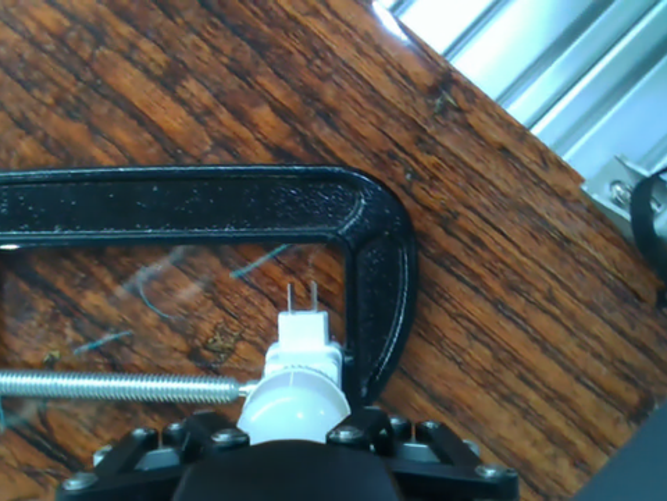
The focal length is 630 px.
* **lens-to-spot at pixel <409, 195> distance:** 0.36 m.
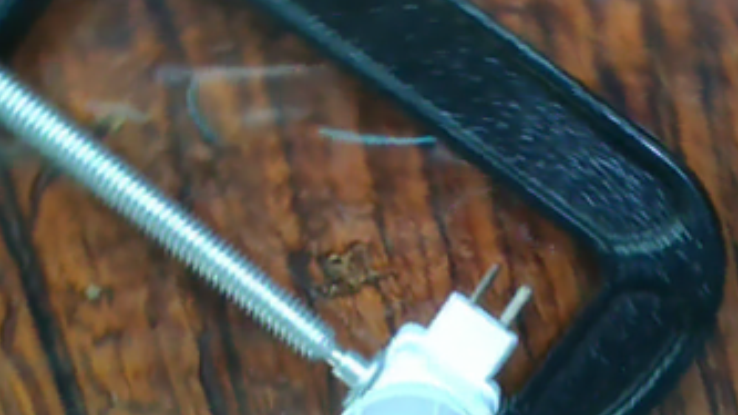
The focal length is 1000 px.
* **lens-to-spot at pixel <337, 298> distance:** 0.37 m.
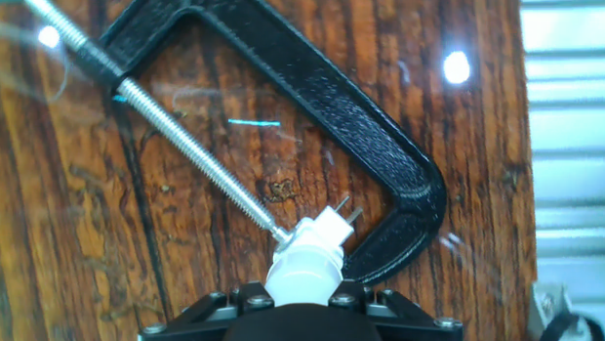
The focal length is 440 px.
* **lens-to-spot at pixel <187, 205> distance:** 0.36 m.
